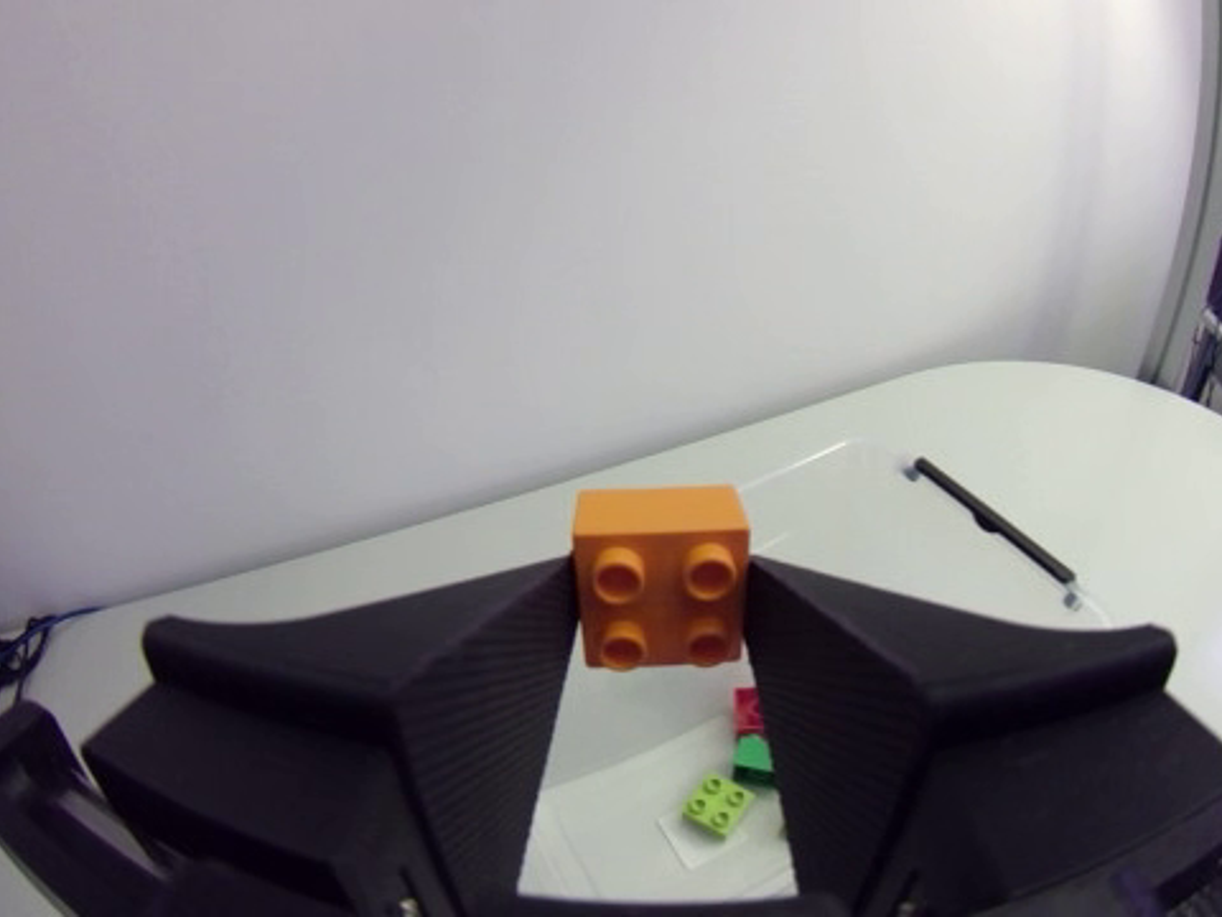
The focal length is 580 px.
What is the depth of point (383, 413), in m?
0.463
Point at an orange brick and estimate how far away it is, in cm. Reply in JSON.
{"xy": [663, 538], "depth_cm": 9.6}
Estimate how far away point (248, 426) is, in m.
0.411
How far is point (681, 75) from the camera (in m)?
0.414
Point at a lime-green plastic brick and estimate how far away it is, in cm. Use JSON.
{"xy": [719, 803], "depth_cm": 28.0}
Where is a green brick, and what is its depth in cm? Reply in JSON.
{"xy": [752, 755], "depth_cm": 29.9}
